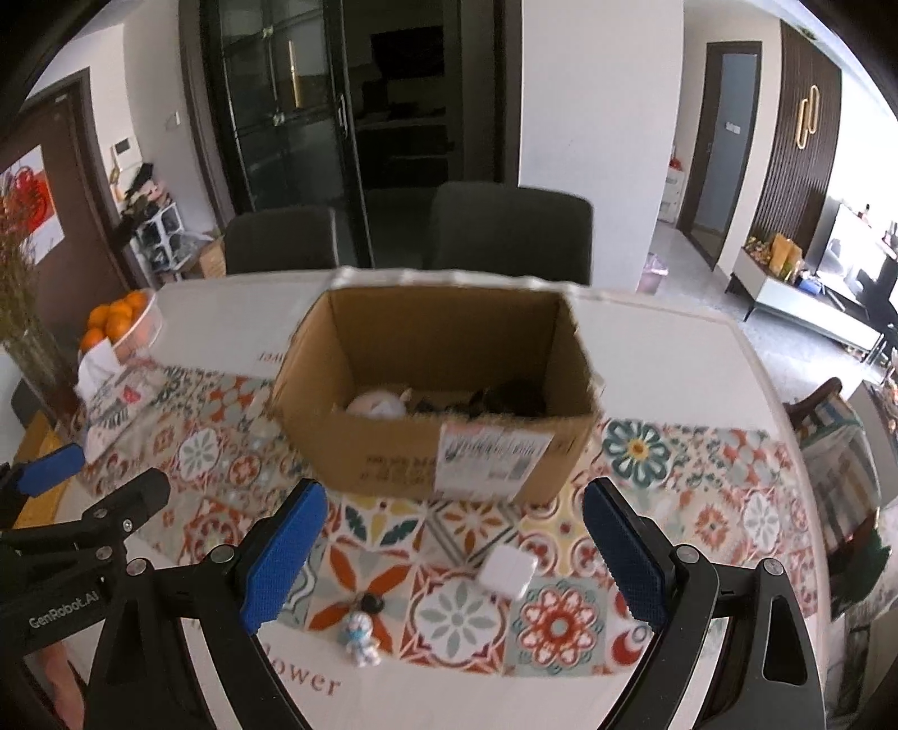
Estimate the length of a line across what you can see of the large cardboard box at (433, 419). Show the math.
Actual size ~ 19.6 cm
Opposite edges: (431, 497), (439, 286)
Apparent size = sqrt((439 - 431)**2 + (497 - 286)**2) = 211 px
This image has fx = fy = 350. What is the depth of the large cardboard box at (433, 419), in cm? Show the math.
Depth = focal length * actual size / apparent size = 350 * 19.6 / 211 = 32.5 cm
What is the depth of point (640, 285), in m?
1.654
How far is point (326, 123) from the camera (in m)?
1.146
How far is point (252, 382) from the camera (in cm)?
45.1
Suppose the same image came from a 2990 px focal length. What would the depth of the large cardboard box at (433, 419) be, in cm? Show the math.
Depth = focal length * actual size / apparent size = 2990 * 19.6 / 211 = 277.7 cm
